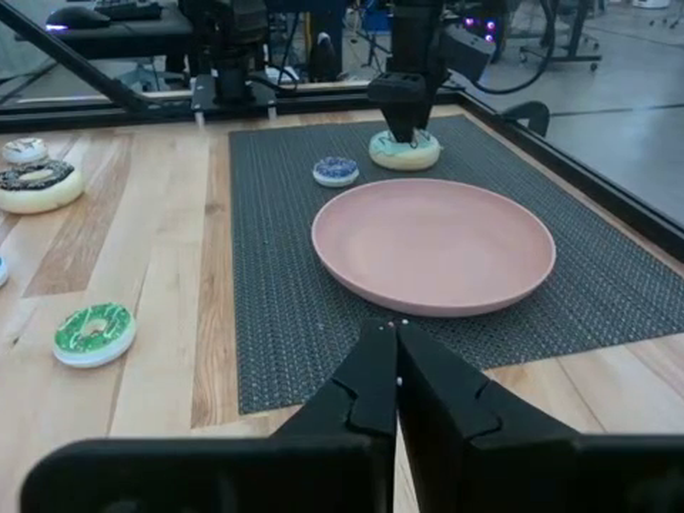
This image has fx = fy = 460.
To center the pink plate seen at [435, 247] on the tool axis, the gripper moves 6.3 centimetres to the right and 7.5 centimetres down.
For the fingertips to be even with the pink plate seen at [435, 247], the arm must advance 28.3 centimetres.
